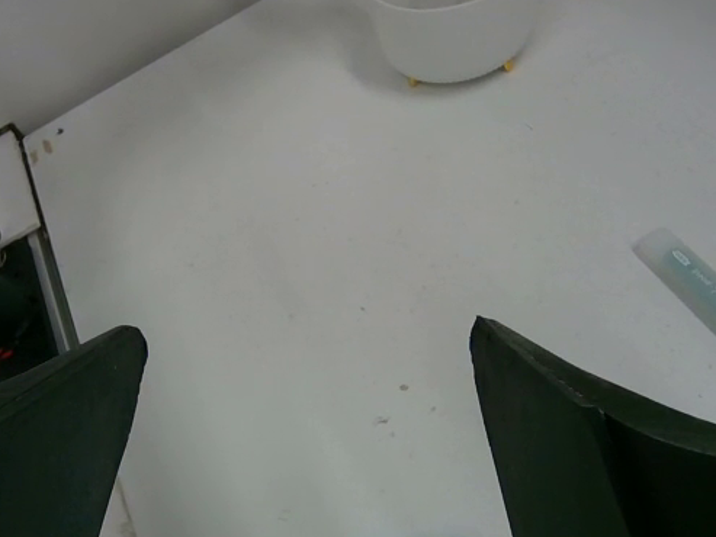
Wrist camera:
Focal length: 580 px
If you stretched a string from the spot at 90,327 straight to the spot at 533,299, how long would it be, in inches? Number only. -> 14.3
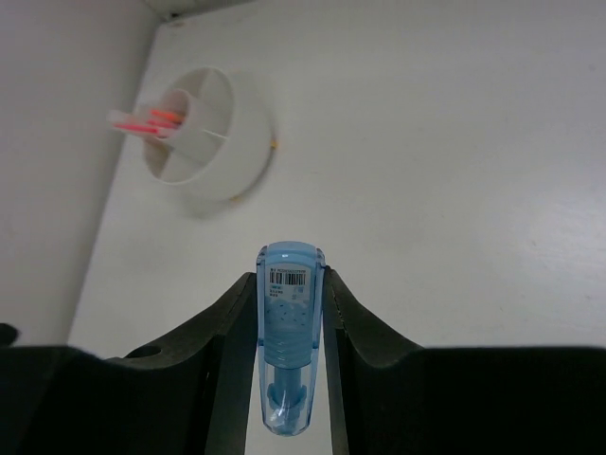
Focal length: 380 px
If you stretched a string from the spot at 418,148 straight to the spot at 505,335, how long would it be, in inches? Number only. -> 7.8
